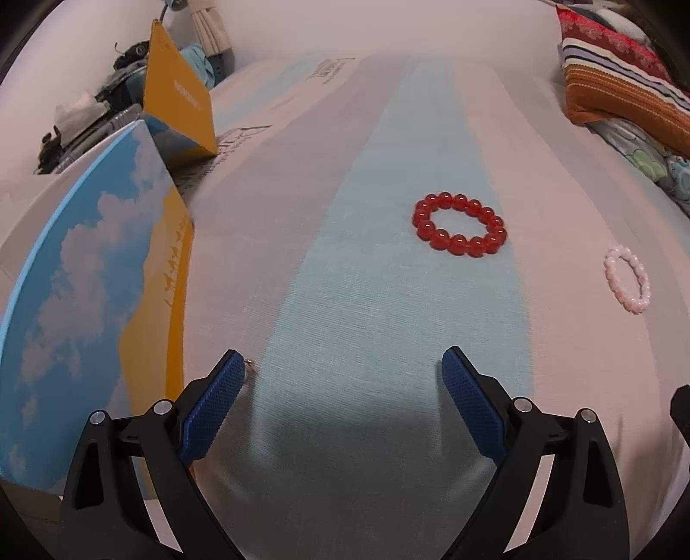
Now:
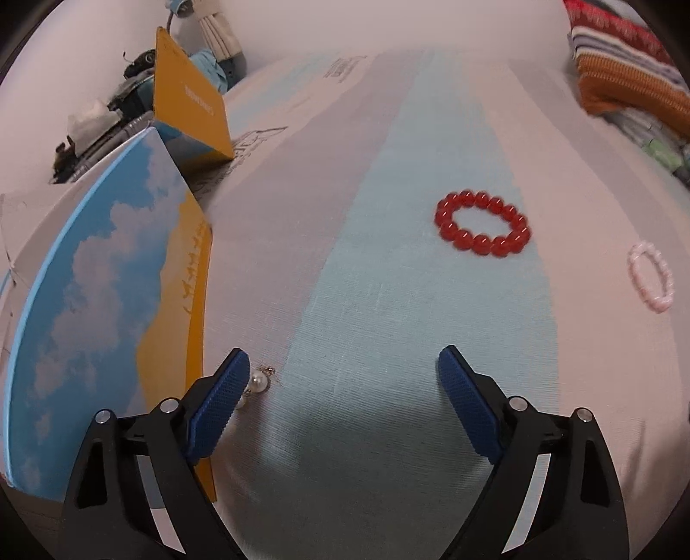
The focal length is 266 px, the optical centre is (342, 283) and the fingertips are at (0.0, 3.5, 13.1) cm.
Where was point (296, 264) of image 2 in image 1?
[277, 259]
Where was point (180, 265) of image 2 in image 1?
[162, 257]
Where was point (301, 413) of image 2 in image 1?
[282, 405]
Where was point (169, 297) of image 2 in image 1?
[151, 289]
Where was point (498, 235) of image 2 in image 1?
[474, 236]
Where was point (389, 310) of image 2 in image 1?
[365, 303]
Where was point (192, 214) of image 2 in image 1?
[176, 208]
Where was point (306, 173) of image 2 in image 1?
[289, 171]
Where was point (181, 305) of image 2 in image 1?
[163, 298]
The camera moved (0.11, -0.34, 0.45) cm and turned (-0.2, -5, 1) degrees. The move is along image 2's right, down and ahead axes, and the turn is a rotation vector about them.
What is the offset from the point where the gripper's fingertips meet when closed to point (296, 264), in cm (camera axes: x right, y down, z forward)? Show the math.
Same point in image 1: (277, 259)
Lens distortion: small
With the camera's turn undone = (277, 259) rotated by (0.2, 5, -1) degrees = (301, 259)
Shift in x = 301 - 296 = 5 px, too small to triangulate
Depth by eye ~ 18.3 cm
Right of the camera = (x - centre x) * depth / focal length = (296 - 342) * 18.3 / 266 = -3.2 cm
Down from the camera = (y - centre y) * depth / focal length = (264 - 283) * 18.3 / 266 = -1.3 cm
From the fingertips = (right, down, depth) - fingertips = (-3.2, -1.3, 18.3) - (0.0, 3.5, 13.1) = (-3.2, -4.8, 5.2) cm
Between the fingers? no
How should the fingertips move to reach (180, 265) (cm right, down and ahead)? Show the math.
Same point in image 1: (162, 257)
Lens distortion: too large to triangulate
Depth by eye ~ 15.9 cm
Right of the camera ~ -11.3 cm
Down from the camera ~ -1.3 cm
From the fingertips = (right, down, depth) - fingertips = (-11.3, -1.3, 15.9) - (0.0, 3.5, 13.1) = (-11.3, -4.8, 2.8) cm
Between the fingers? no
